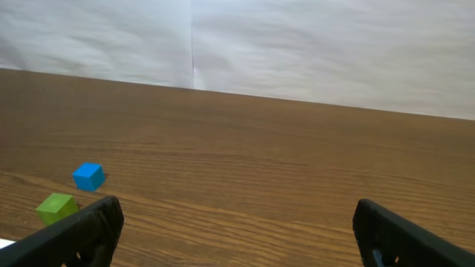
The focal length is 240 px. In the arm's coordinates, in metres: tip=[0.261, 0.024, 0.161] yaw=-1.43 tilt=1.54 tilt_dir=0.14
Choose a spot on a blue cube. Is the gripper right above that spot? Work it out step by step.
Blue cube: pixel (88, 176)
Going straight down, the gripper lands: below the image
Offset right in the image ≈ -0.193 m
Offset up in the image ≈ 0.176 m
Image right, in the arm's axes = (cos(yaw), sin(yaw)) = (cos(-1.43), sin(-1.43)) = (0.140, -0.990)
Image up, in the arm's axes = (-sin(yaw), cos(yaw)) = (0.990, 0.140)
Move = offset right · image right + offset up · image up = -0.193 · (0.140, -0.990) + 0.176 · (0.990, 0.140) = (0.147, 0.216) m
Goal = tip + move = (0.261, 0.024) + (0.147, 0.216) = (0.408, 0.240) m
Length of the move = √(0.147² + 0.216²) = 0.261 m
Lined up (within 0.02 m)? 0.261 ≥ 0.02, so no
